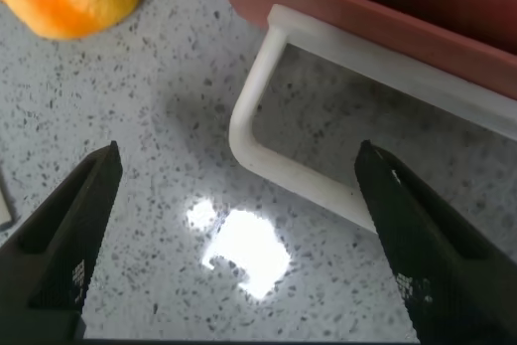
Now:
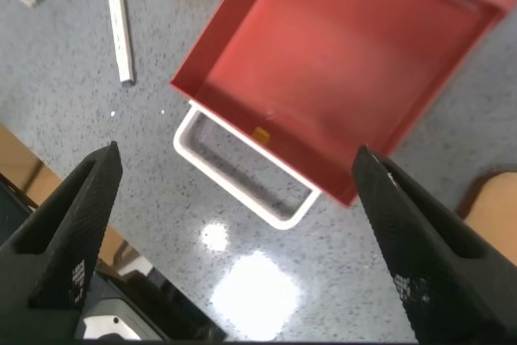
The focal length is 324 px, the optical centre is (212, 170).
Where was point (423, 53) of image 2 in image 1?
out of view
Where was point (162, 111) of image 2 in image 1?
hidden
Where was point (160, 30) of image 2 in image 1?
[35, 114]
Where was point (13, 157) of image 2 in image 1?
out of view
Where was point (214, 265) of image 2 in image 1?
out of view
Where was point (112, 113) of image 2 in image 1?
out of view
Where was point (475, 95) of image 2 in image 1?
out of view
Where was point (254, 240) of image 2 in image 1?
out of view
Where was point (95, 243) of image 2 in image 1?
on the gripper
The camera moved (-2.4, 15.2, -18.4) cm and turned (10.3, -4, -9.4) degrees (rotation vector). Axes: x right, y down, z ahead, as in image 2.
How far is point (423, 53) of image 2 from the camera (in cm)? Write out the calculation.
Same point in image 1: out of view, so can't triangulate
Depth ≈ 29.0 cm
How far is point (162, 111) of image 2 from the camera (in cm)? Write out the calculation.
Same point in image 1: hidden, so can't triangulate
Depth ≈ 37.5 cm
